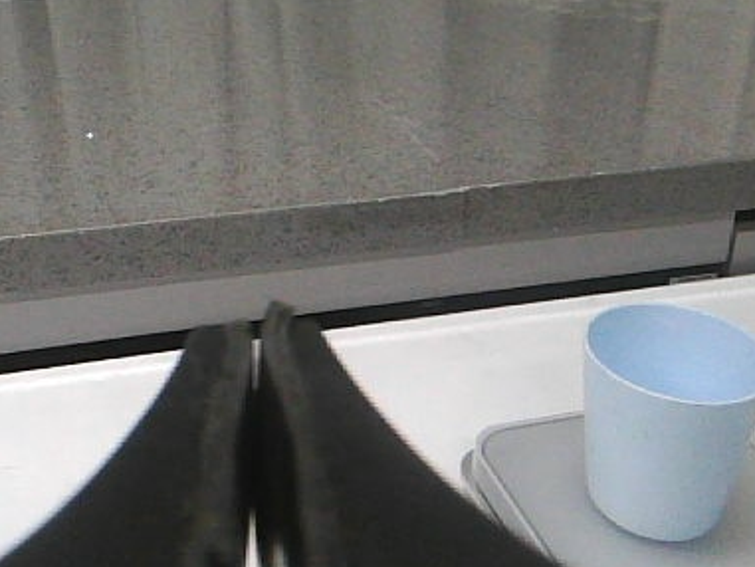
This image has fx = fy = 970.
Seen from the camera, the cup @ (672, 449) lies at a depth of 408 millimeters.
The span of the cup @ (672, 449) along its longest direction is 100 millimeters.
